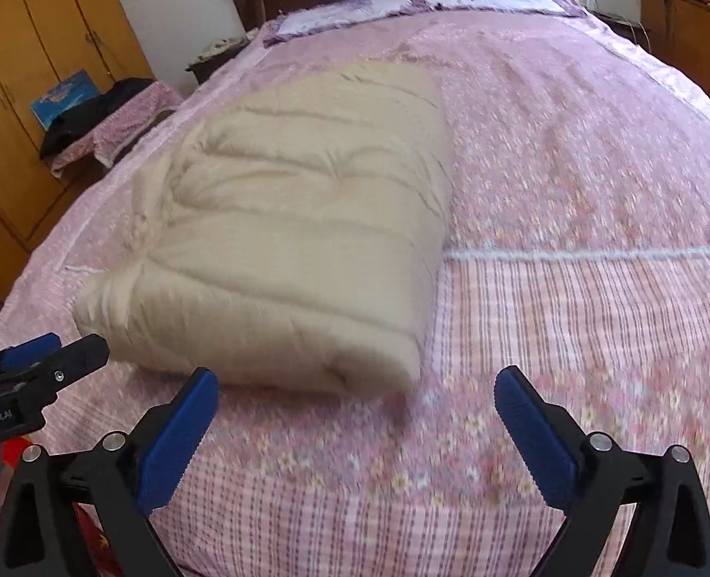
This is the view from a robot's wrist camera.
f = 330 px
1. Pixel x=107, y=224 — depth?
It's roughly 445 millimetres from the lens.
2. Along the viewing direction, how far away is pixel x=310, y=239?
Roughly 156 millimetres.
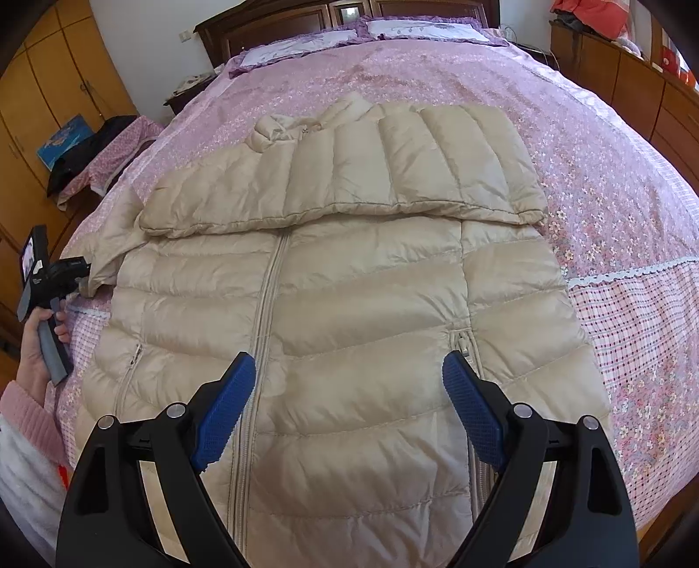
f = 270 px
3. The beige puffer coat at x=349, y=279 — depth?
It's roughly 170 millimetres from the lens.
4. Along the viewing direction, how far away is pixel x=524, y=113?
Roughly 314 millimetres.
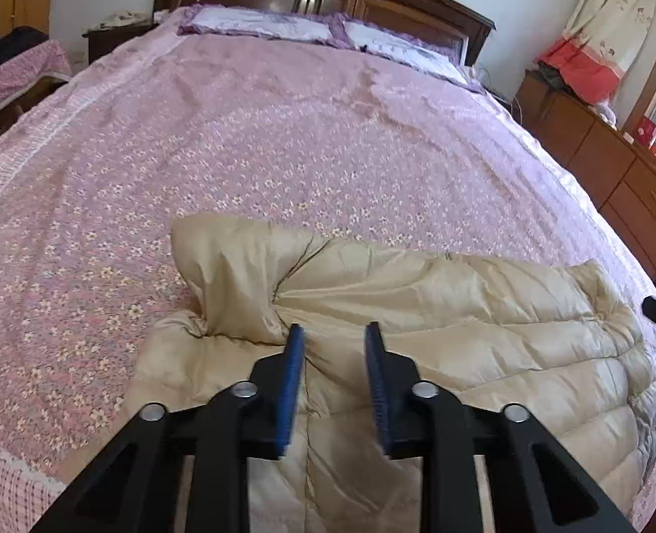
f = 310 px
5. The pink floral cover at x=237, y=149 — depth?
It's roughly 339 millimetres from the lens.
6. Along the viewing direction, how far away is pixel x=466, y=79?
Roughly 1286 millimetres.
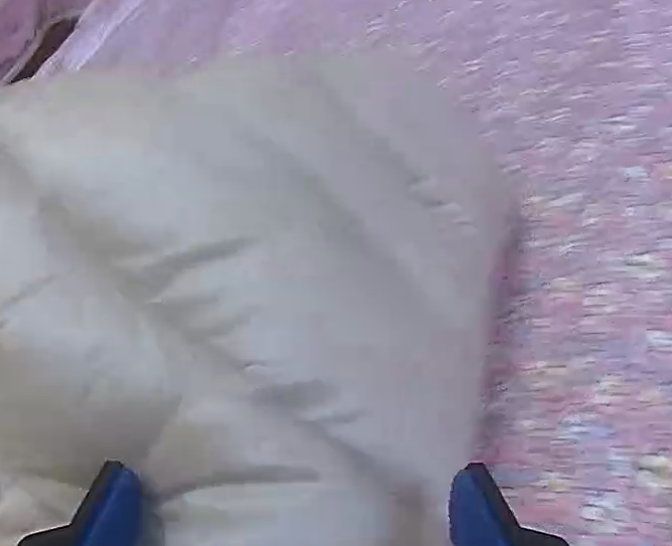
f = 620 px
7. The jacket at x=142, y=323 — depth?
It's roughly 118 millimetres from the lens.
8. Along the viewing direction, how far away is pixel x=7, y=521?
Roughly 103 millimetres.
